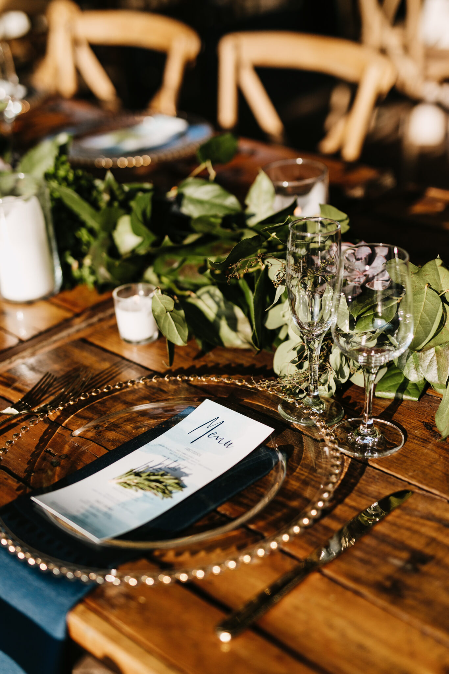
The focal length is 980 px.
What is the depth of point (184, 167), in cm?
189.7
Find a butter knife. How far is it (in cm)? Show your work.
Location: (310, 565)
Opposite edges: (218, 636), (407, 489)
Size in pixels = √((407 − 218)² + (636 − 489)²) = 239 px
Real size ≈ 21.9 cm
Distance from the camera = focal length × real size / size in pixels = 980 × 21.9 / 239 = 89.8 cm
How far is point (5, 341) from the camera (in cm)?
131.1
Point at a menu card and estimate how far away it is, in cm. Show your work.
Location: (157, 472)
Opposite edges: (64, 521), (258, 422)
Size in pixels = √((258 − 64)² + (521 − 422)²) = 218 px
Real size ≈ 21.9 cm
Distance from the camera = focal length × real size / size in pixels = 980 × 21.9 / 218 = 98.4 cm
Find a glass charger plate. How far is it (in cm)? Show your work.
Location: (141, 154)
Opposite edges: (68, 151), (212, 133)
Size in pixels = √((212 − 68)² + (151 − 133)²) = 145 px
Real size ≈ 27.1 cm
Distance from the camera = focal length × real size / size in pixels = 980 × 27.1 / 145 = 183.2 cm
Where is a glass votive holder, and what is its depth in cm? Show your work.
Location: (299, 185)
Opposite edges: (267, 164), (326, 203)
Size in pixels = √((326 − 267)² + (203 − 164)²) = 71 px
Real size ≈ 10.1 cm
Distance from the camera = focal length × real size / size in pixels = 980 × 10.1 / 71 = 139.4 cm
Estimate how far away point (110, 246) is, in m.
1.36
